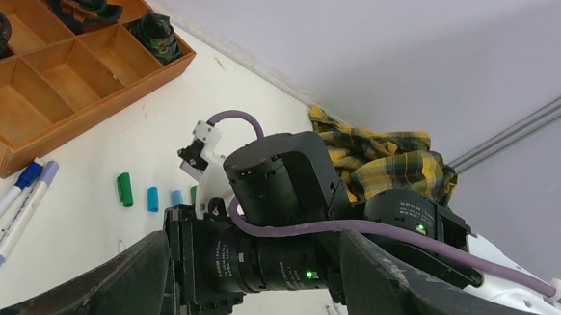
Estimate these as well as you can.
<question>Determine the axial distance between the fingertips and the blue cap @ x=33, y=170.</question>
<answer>roughly 0.173m</answer>
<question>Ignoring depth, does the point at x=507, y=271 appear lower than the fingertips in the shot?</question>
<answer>yes</answer>
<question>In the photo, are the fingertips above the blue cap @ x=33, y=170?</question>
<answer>no</answer>
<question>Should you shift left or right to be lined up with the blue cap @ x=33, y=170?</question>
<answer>left</answer>
